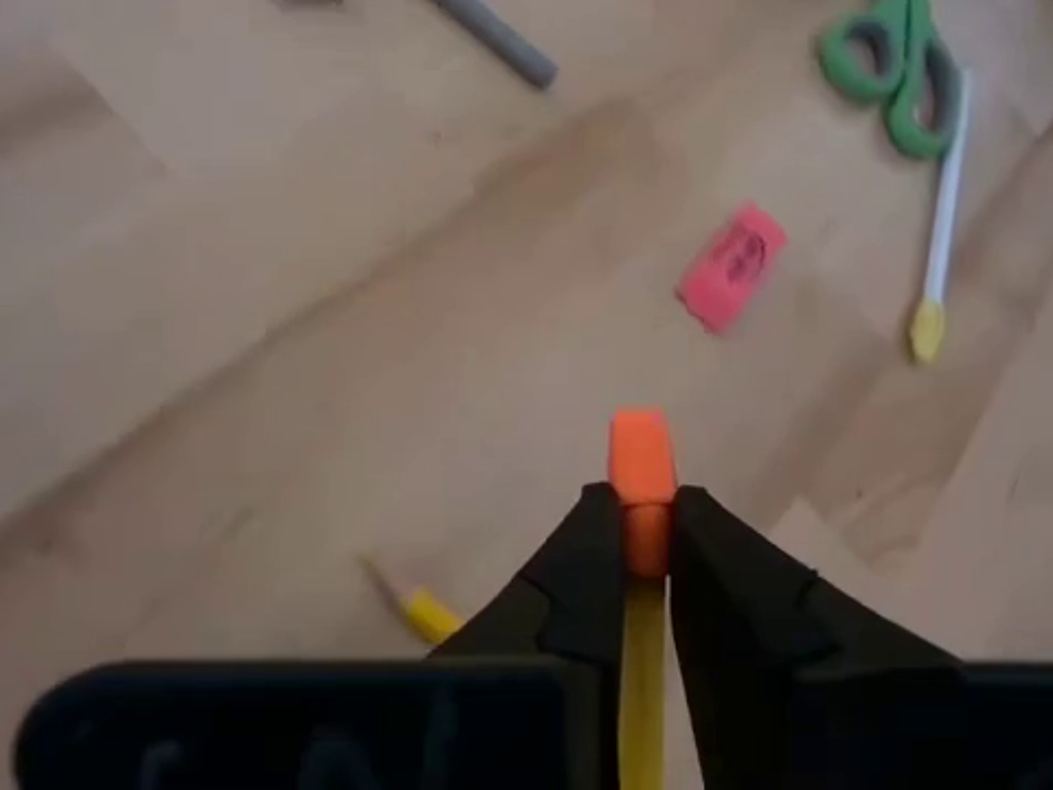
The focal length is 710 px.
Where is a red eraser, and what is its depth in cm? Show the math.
Location: (729, 271)
Opposite edges: (709, 248), (755, 286)
Apparent size = √((755 - 709)² + (286 - 248)²) = 60 px
Physical size ≈ 2.0 cm
Distance from the camera = focal length · physical size / apparent size = 710 · 2.0 / 60 = 23.7 cm
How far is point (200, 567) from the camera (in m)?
0.159
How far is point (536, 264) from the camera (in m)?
0.218
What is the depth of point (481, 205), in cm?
21.6
